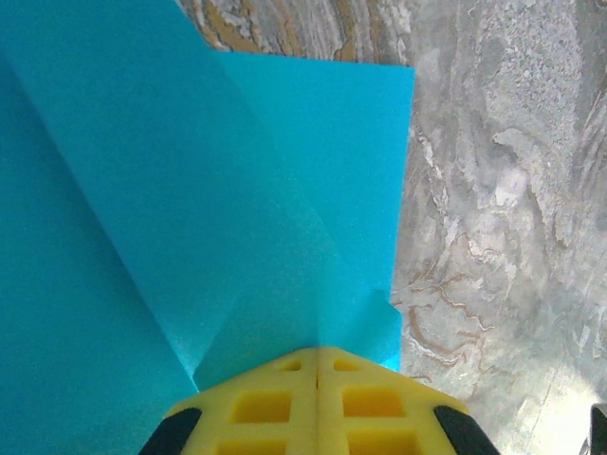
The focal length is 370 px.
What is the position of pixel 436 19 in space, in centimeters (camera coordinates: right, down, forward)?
(3.0, -4.9, 8.7)

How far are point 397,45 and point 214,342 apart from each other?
74 mm

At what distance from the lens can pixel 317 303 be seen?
0.086 meters

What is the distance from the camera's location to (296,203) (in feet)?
0.245

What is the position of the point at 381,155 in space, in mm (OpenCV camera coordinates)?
(17, -17, 86)

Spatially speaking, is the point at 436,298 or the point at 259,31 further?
the point at 436,298

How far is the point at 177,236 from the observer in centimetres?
6.2

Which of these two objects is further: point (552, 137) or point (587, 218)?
point (587, 218)

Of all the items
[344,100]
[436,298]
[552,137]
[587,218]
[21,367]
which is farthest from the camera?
[587,218]

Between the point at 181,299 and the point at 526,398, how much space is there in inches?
10.01

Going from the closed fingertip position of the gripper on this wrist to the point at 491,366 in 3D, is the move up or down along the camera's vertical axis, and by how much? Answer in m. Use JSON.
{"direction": "down", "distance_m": 0.032}

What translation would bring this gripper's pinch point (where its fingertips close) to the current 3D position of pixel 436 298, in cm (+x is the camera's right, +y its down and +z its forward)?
(4.2, -1.2, 3.2)

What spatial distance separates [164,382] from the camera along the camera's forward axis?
0.224 feet

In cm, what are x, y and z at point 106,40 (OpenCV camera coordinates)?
(-2.7, -2.5, 4.9)

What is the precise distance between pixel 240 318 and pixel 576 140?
169 millimetres

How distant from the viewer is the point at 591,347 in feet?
1.054

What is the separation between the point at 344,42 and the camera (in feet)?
0.238

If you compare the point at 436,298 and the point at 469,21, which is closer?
the point at 469,21

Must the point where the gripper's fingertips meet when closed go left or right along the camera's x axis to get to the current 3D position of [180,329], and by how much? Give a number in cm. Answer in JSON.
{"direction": "left", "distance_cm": 2.4}

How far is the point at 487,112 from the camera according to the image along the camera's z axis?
0.367 feet

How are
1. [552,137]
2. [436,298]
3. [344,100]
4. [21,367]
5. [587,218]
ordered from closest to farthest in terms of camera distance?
[21,367]
[344,100]
[436,298]
[552,137]
[587,218]

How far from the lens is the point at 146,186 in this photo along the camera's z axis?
0.187 ft

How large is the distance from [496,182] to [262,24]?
100mm

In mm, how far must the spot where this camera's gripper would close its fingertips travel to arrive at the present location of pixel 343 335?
11

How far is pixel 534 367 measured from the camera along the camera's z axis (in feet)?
0.740

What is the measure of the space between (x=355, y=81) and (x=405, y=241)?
0.155 ft

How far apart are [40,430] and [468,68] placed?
0.398ft
